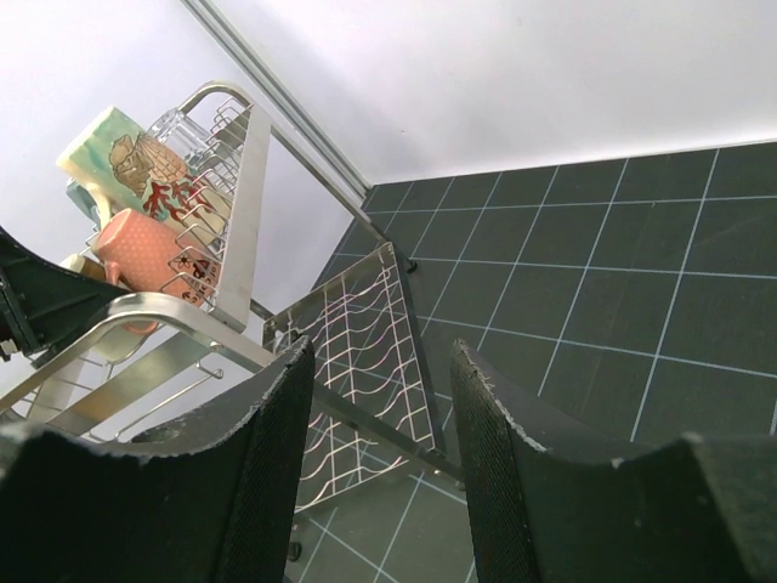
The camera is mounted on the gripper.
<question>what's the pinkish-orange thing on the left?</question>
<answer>A mug.</answer>
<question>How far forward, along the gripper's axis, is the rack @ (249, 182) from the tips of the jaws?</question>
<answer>~29.1 cm</answer>
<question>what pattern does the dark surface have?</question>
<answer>It has a grid of thin, light lines.</answer>
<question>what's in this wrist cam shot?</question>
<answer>A gripper's dark fingers in front of a metal dish rack holding mugs and a glass, set on a dark grid-lined surface against white walls.</answer>
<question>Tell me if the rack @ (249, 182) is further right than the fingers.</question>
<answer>no</answer>
